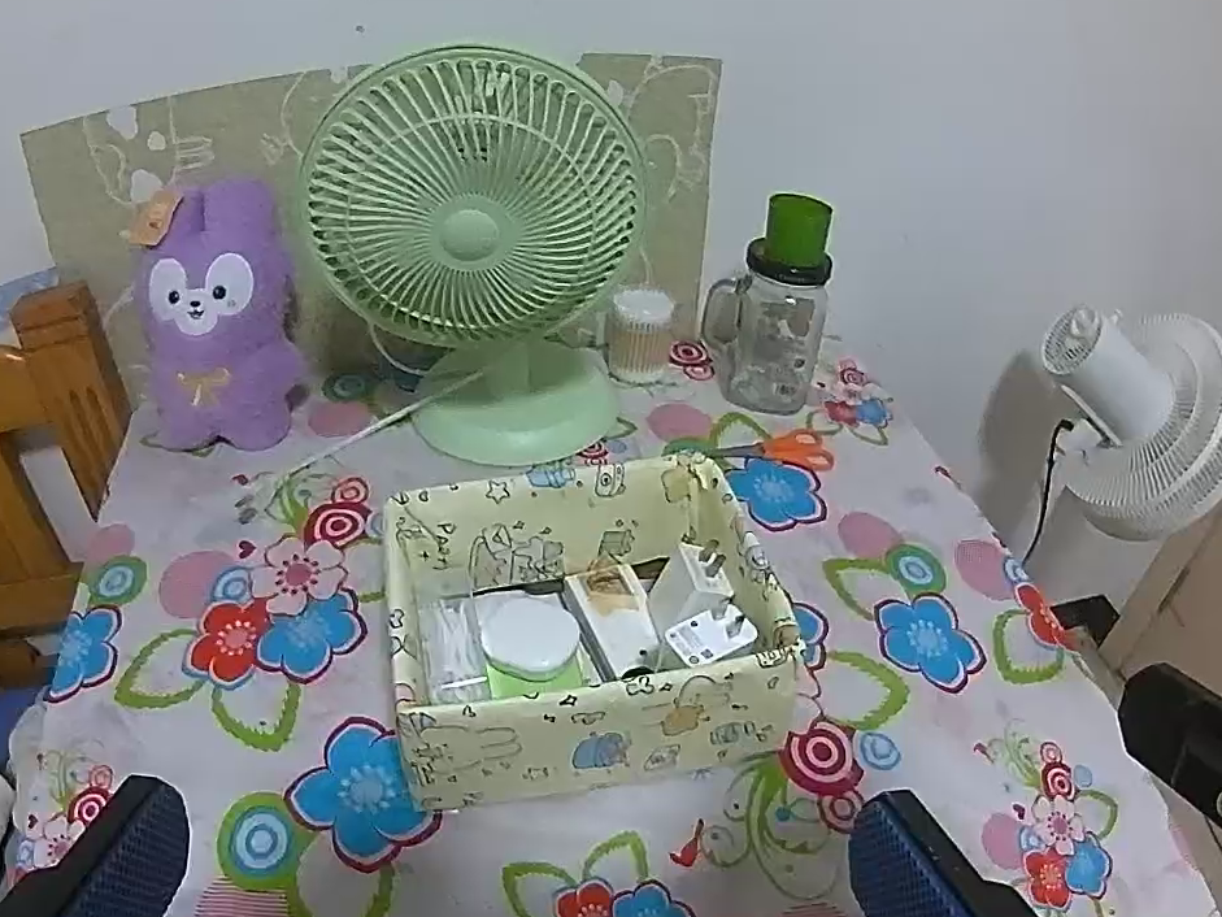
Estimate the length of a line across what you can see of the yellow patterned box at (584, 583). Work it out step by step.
Actual size ≈ 18.0 cm
Edge pixels: (568, 464), (612, 784)
Apparent size = √((612 - 568)² + (784 - 464)²) = 323 px
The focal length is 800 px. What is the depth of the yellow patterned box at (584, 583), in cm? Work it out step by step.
Distance from the camera = focal length · actual size / apparent size = 800 · 18.0 / 323 = 44.6 cm
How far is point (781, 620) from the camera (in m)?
0.375
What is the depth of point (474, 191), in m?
0.421
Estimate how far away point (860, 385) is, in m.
0.700
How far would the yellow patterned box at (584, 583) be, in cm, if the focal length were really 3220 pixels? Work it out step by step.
Distance from the camera = focal length · actual size / apparent size = 3220 · 18.0 / 323 = 179.4 cm
